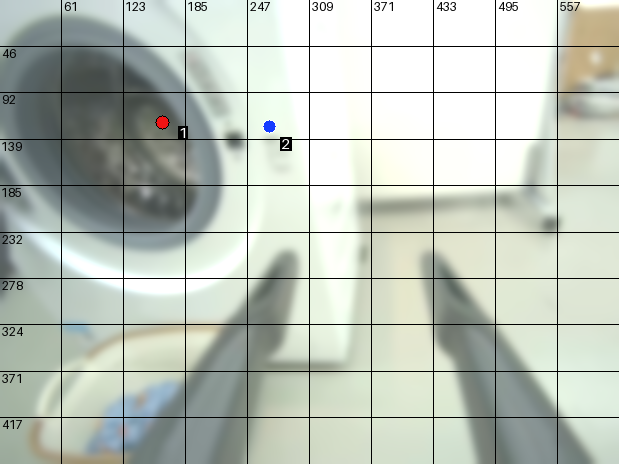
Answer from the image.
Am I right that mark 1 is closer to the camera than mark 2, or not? no
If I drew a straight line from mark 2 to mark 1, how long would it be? approx. 51.4cm
